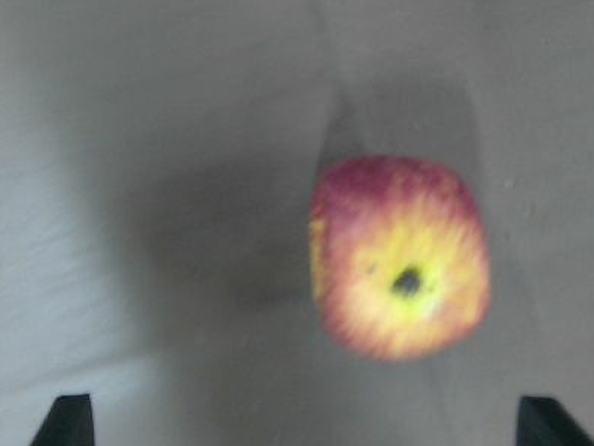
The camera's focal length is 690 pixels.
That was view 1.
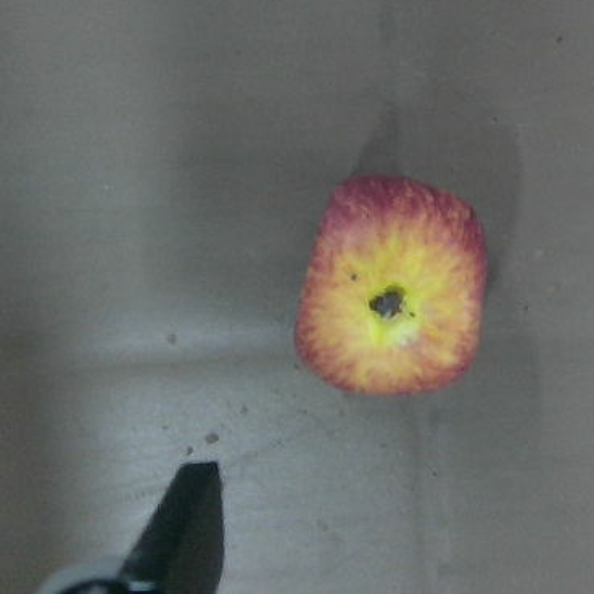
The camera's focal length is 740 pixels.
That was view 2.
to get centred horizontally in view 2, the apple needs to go left.
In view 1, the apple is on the right.
